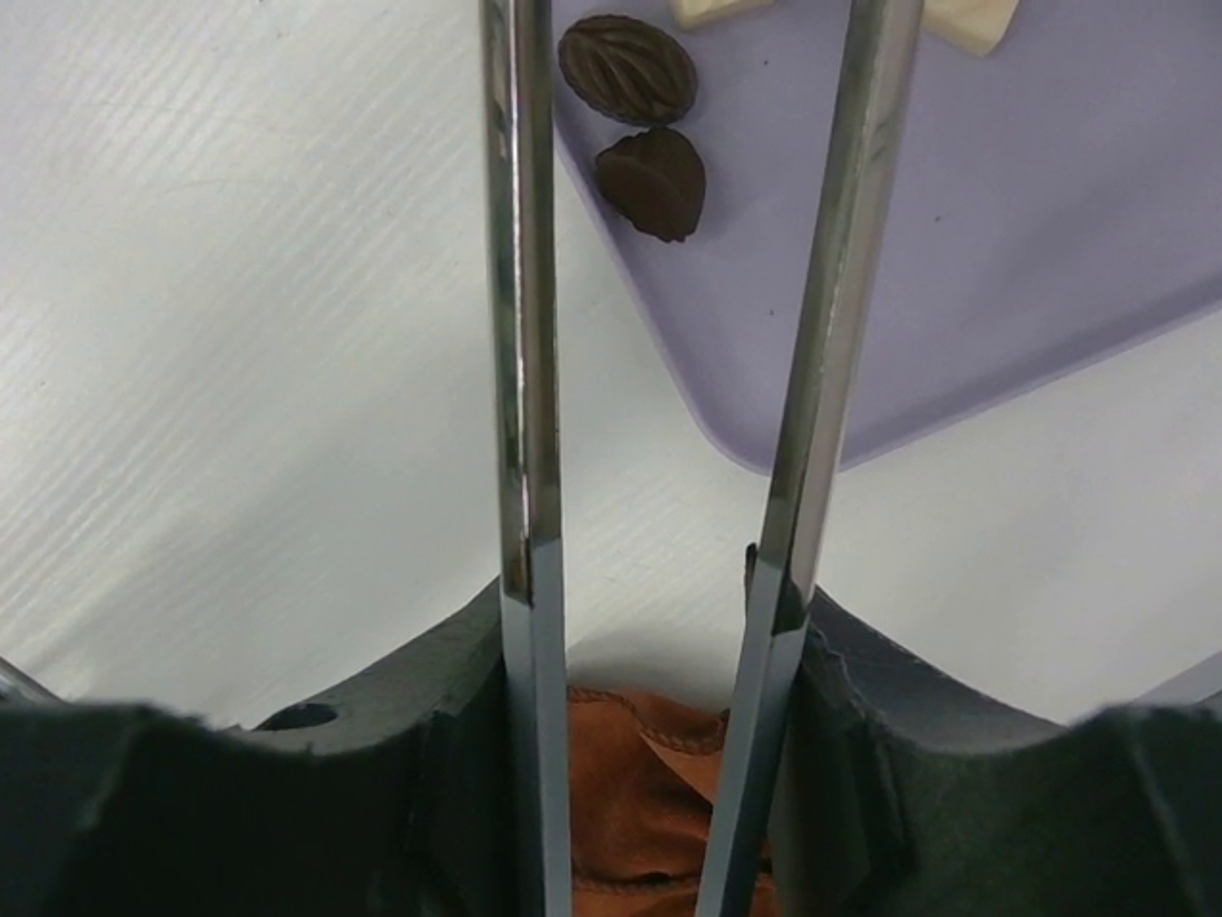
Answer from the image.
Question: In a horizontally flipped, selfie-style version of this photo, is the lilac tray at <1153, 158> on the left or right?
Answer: Left

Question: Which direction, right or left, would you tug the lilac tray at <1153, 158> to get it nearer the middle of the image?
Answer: Left

